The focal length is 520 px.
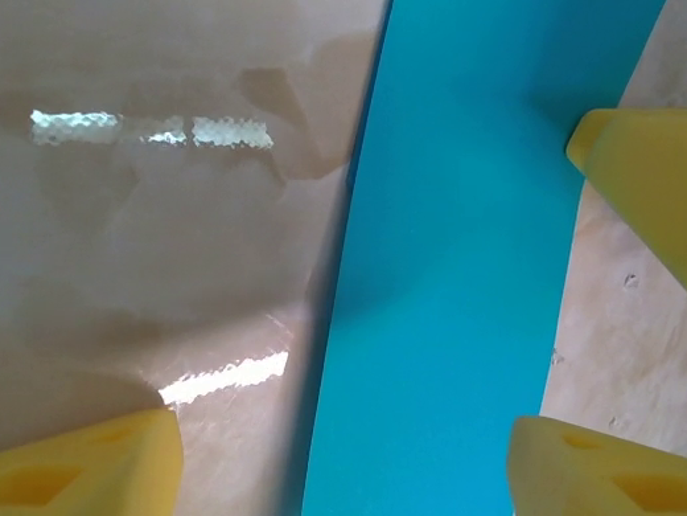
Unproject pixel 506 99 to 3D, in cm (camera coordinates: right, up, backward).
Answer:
(4.1, 3.9, -12.9)

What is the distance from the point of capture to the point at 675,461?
72 millimetres

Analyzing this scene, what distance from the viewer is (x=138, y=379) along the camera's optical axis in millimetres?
88

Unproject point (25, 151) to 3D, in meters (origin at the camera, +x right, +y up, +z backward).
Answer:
(-0.043, 0.014, -0.069)

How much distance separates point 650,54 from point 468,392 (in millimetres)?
126

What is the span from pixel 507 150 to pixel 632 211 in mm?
39

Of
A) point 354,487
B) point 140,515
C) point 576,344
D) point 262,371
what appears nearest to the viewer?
point 140,515

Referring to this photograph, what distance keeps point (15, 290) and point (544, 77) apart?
129 millimetres

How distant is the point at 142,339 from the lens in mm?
86

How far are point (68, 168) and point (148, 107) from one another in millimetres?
15

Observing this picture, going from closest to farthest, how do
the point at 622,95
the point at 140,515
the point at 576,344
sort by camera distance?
the point at 140,515 → the point at 622,95 → the point at 576,344

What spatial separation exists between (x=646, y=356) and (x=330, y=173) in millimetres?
208

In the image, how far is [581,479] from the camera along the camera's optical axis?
0.068m

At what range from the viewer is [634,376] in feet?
0.777

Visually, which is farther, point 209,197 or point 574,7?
point 574,7

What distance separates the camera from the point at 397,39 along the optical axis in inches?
4.06

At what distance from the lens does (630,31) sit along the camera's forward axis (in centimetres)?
15.7

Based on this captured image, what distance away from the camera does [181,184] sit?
0.084 m

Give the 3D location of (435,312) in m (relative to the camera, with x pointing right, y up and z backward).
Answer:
(0.023, -0.014, -0.134)

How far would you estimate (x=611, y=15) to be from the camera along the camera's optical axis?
148 mm

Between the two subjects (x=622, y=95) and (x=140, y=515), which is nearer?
(x=140, y=515)

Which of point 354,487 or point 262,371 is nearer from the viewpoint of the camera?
point 262,371

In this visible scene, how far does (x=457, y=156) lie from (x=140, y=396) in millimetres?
85
